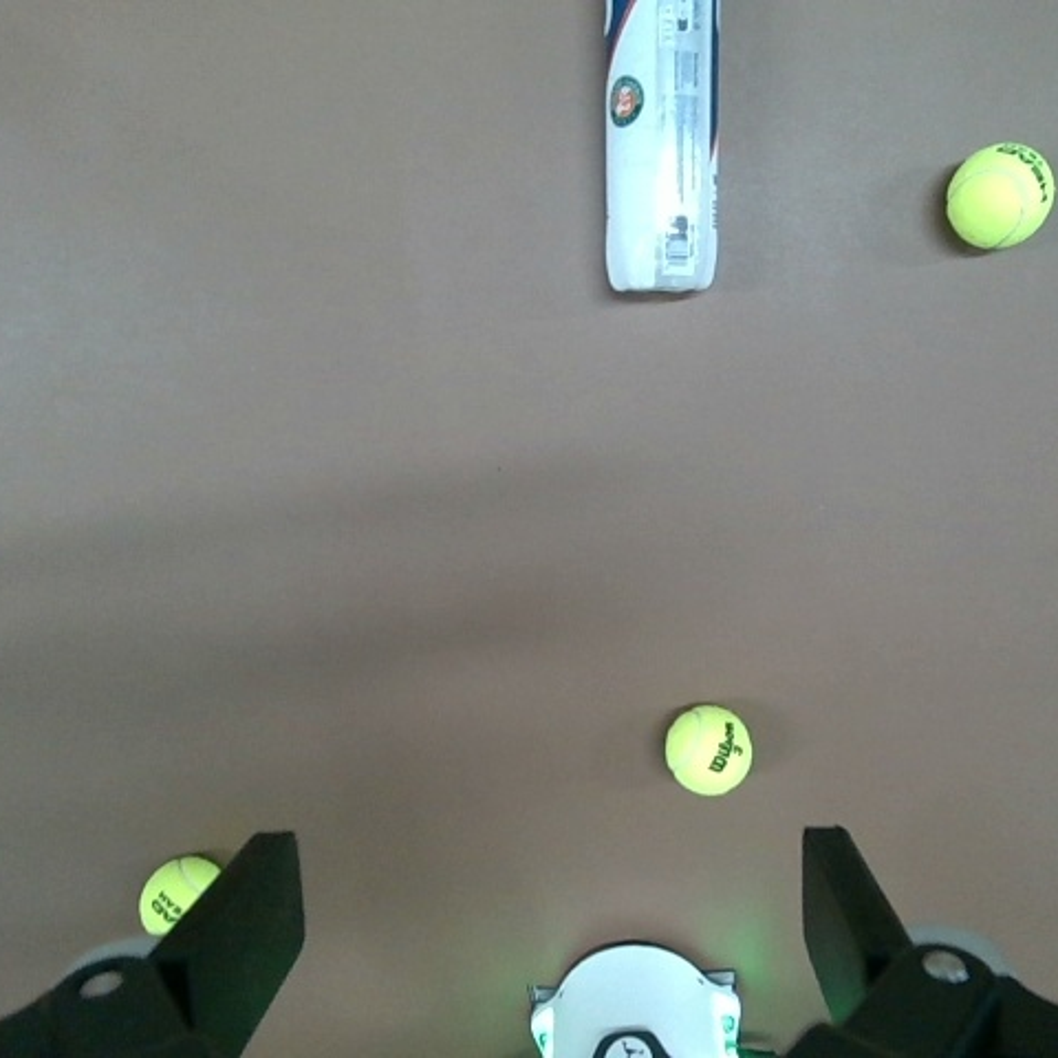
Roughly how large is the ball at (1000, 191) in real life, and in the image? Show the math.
Real size ≈ 6.5 cm
Edge pixels: (1000, 144), (1000, 247)
Size in the image = 247 − 144 = 103 px
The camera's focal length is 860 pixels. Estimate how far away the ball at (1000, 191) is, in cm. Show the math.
Depth = focal length × real size / size in the image = 860 × 6.5 / 103 = 54.3 cm
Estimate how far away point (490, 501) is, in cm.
66.8
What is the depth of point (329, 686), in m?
0.709
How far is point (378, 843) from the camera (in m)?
0.745
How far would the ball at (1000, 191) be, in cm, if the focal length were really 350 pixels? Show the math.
Depth = focal length × real size / size in the image = 350 × 6.5 / 103 = 22.1 cm
